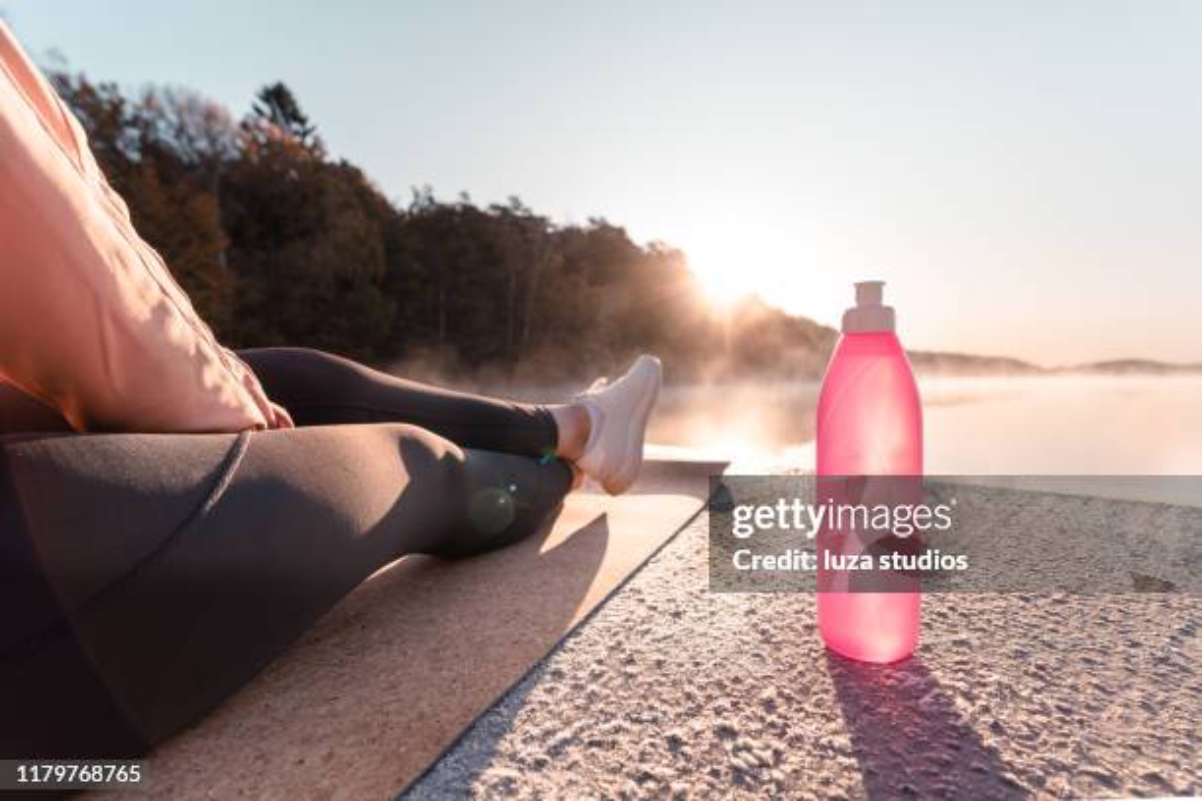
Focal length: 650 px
Question: Which of the pink water bottle or the white sneaker is the shorter distance from the camera?
Answer: The pink water bottle

Question: Need depth of point 869,415 from the camera.
Answer: 48.6 centimetres

Question: Give me the range from the camera to point 156,462.
Answer: 39.7 centimetres

Question: How far does the camera sit from point 193,619?
Answer: 39.9 centimetres

Question: From where this photo was taken, how far away is point 52,525?
Answer: 35.8 centimetres

Question: What's the distance between the white sneaker located at 619,425 and the pink water bottle located at 869,446?
Answer: 47.6 centimetres

